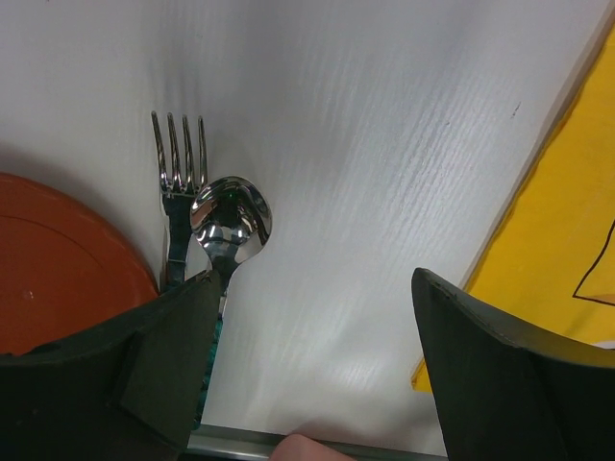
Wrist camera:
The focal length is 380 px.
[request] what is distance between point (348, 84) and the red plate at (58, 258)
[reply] 7.3 in
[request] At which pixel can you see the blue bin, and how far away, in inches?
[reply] I can't find the blue bin in this picture.
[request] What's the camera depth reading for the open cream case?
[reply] I can't answer that: there isn't an open cream case in the photo.
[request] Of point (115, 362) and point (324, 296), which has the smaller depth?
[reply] point (115, 362)
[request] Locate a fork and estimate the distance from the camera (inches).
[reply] (178, 164), 7.4 in
